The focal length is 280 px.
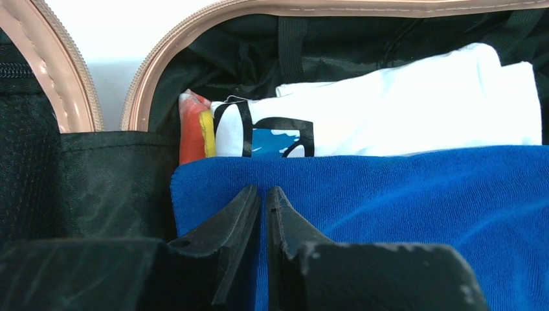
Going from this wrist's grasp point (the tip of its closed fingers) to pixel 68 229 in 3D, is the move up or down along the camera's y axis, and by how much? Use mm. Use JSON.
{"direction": "down", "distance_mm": 22}

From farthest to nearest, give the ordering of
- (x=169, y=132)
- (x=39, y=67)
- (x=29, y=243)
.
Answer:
(x=169, y=132), (x=39, y=67), (x=29, y=243)

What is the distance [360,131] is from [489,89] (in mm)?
95

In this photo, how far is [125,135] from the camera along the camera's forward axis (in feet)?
0.524

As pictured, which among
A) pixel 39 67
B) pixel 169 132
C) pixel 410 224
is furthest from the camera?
pixel 169 132

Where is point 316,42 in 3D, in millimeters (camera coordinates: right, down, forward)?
(33, -89, 213)

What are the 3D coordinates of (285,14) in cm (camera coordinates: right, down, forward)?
(0.8, -9.5, 18.3)

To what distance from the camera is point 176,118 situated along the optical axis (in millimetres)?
217

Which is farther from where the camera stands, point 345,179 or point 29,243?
point 345,179

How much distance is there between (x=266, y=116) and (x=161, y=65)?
0.072 meters

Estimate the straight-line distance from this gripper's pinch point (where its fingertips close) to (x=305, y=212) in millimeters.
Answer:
34

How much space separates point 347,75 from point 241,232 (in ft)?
0.656

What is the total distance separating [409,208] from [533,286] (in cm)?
9.7

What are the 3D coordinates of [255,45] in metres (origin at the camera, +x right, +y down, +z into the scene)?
(-0.014, -0.089, 0.219)

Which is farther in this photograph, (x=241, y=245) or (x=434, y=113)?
(x=434, y=113)

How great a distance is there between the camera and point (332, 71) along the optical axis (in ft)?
0.801

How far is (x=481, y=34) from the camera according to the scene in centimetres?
21.3

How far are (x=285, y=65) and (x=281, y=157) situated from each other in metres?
0.081

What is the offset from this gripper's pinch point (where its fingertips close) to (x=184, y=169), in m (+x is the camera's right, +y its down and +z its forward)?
(-0.048, -0.011, 0.019)

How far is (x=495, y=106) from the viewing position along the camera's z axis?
192 millimetres

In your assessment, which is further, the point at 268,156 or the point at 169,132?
the point at 169,132

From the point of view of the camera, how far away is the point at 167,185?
0.603ft

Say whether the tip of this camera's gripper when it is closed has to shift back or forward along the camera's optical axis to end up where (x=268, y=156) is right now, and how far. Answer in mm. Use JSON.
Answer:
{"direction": "forward", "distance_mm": 24}

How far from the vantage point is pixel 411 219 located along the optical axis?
0.588 feet

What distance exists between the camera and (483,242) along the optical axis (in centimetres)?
18.0

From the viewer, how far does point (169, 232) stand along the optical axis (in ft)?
0.590

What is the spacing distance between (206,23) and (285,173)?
0.107 metres
